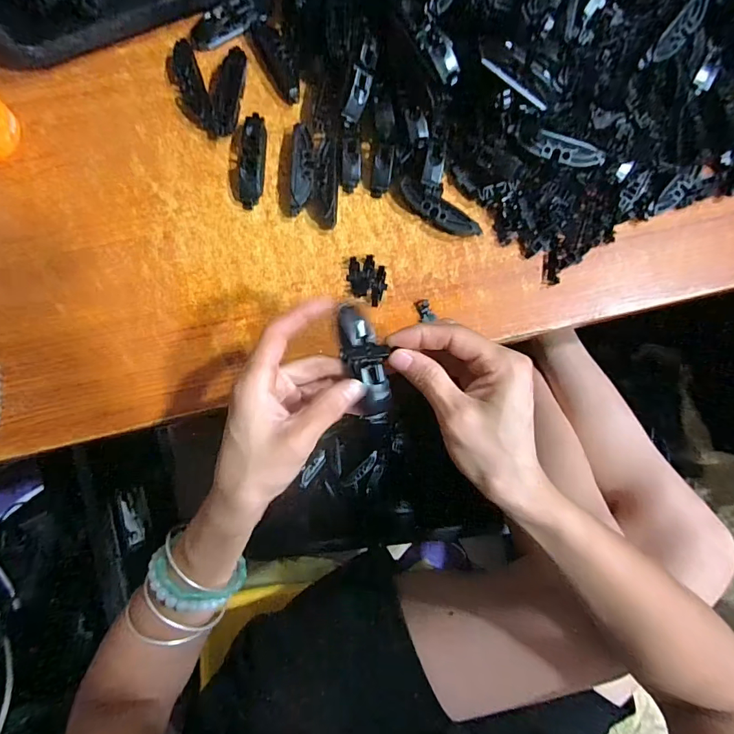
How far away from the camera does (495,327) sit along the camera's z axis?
0.373m

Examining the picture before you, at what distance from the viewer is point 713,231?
1.273ft

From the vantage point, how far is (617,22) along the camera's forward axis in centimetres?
33.8

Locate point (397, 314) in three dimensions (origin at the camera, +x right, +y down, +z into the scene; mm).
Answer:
(26, -44, 371)

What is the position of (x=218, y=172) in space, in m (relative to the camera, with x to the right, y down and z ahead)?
(-0.129, -0.169, 0.381)

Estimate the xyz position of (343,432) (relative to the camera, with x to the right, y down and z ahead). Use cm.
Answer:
(-4.1, 11.4, 75.7)

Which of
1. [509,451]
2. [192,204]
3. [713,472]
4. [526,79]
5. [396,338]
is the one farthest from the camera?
[713,472]

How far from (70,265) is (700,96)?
0.544m

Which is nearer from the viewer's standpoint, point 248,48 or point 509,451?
point 509,451

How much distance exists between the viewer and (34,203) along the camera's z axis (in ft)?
1.215

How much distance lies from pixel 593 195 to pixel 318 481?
0.568 meters

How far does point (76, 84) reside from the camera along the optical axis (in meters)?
0.384

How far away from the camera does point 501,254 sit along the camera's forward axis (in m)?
0.382

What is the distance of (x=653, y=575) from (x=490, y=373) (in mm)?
164

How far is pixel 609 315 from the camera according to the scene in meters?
0.380

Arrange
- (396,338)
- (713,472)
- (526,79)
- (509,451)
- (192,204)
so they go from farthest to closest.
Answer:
(713,472) > (192,204) > (526,79) > (396,338) > (509,451)

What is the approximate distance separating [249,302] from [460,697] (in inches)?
13.93

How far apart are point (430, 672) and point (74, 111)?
555mm

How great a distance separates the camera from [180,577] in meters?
0.284

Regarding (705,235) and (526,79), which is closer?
(526,79)

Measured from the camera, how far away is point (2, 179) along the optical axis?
14.70 inches

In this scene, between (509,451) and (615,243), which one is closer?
(509,451)

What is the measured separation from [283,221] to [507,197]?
0.191 m
